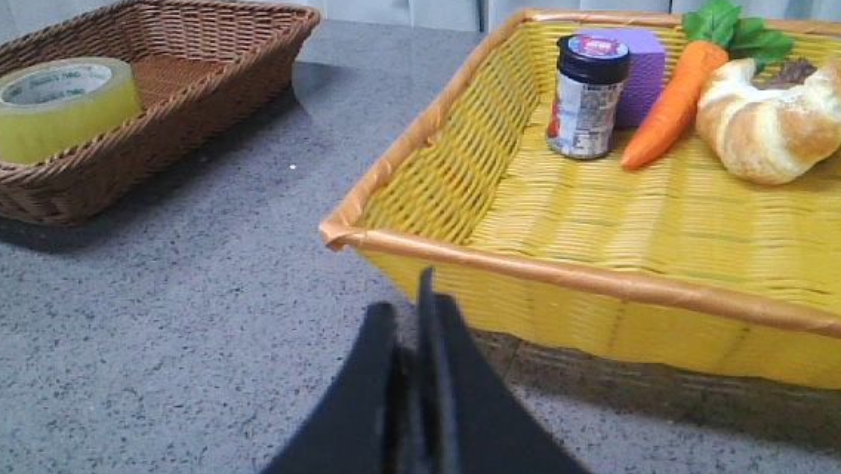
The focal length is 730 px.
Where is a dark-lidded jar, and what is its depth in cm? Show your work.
Pixel: (592, 62)
Opposite edges: (580, 157), (595, 36)
Apparent span = sqrt((595 - 580)^2 + (157 - 36)^2) = 122 px
True span ≈ 8.4 cm
Depth = focal length * true span / apparent span = 730 * 8.4 / 122 = 50.3 cm
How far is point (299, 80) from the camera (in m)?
0.711
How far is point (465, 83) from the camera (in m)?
0.523
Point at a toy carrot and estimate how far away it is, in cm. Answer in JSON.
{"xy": [721, 36], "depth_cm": 56.9}
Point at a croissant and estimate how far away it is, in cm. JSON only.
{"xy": [767, 135], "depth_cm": 45.5}
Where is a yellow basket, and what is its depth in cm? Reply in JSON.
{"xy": [686, 265], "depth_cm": 40.7}
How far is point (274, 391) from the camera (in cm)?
35.3
